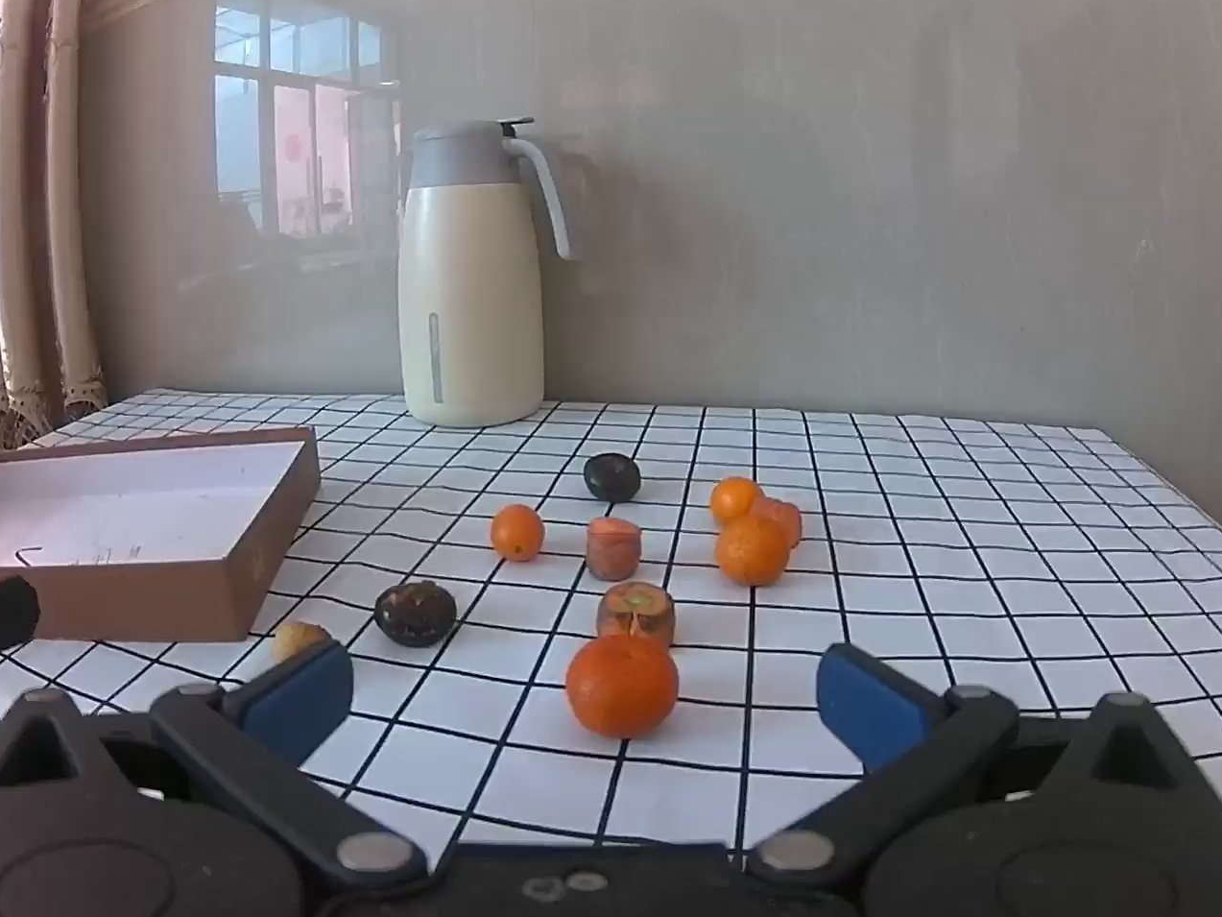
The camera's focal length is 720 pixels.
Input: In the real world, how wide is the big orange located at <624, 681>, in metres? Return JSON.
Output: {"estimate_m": 0.042}
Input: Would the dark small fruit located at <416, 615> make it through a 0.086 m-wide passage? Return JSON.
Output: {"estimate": true}
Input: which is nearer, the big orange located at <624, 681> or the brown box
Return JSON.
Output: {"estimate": "big orange"}
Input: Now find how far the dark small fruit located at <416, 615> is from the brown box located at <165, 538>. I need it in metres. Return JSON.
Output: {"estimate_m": 0.231}
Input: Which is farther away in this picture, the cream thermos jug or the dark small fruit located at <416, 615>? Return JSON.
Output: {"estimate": "cream thermos jug"}
